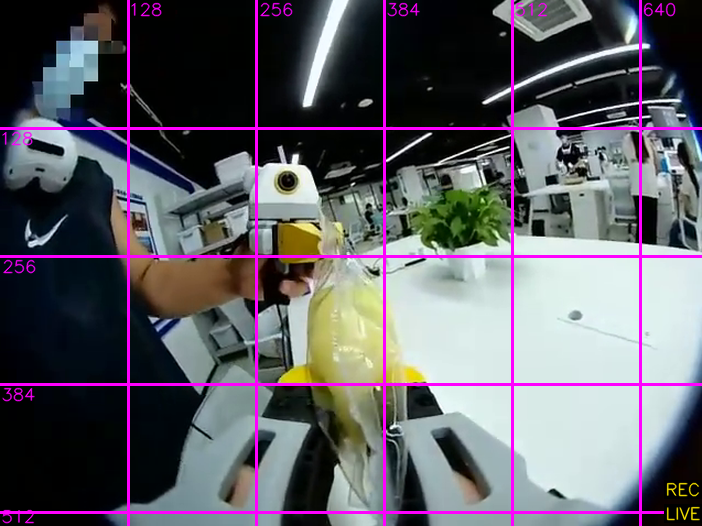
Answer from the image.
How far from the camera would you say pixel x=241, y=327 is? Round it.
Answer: 4 feet
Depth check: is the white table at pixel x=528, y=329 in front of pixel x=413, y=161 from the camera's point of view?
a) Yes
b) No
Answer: a)
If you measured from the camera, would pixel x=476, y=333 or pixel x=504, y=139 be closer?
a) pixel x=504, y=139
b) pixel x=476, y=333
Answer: b)
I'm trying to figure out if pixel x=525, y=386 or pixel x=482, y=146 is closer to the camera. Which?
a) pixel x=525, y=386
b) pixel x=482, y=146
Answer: a)
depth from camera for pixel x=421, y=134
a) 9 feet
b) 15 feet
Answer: b)
